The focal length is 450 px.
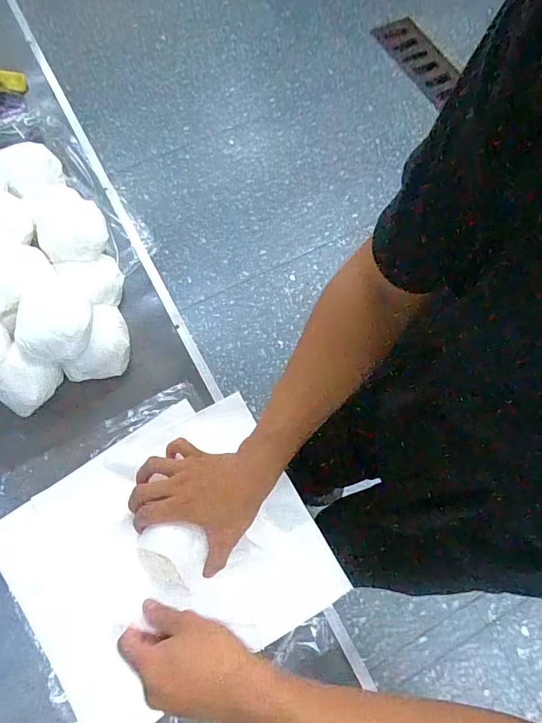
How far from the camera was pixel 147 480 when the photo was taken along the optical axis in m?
0.454

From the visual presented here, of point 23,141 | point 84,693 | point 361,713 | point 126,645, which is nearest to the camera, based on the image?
point 361,713

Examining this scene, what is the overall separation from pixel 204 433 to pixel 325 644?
249mm

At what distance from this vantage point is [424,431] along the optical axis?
45.6 cm

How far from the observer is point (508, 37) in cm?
28.2

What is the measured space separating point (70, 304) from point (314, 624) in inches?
16.87

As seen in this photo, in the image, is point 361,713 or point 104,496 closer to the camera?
point 361,713

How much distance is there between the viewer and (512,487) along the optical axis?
1.441ft

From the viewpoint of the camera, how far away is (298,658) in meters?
0.448

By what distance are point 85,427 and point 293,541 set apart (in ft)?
0.868

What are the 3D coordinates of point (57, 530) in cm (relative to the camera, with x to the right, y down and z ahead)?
(-23.1, 18.5, 45.3)

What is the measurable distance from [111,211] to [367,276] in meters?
0.368

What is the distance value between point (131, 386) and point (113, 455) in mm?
83

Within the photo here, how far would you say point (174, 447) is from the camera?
1.571 feet

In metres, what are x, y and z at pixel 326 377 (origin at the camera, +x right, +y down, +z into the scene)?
(0.050, 0.017, 0.436)

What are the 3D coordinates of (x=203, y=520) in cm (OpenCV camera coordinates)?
(-6.7, 15.6, 42.6)

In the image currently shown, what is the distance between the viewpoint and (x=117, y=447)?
0.483m

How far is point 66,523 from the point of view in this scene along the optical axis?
45.8 cm

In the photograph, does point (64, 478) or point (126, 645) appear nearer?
point (126, 645)

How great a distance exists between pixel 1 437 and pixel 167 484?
19.8 centimetres

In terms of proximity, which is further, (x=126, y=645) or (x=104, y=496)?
(x=104, y=496)

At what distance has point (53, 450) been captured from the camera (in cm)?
47.0

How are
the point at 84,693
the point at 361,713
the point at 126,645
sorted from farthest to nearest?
the point at 84,693
the point at 126,645
the point at 361,713
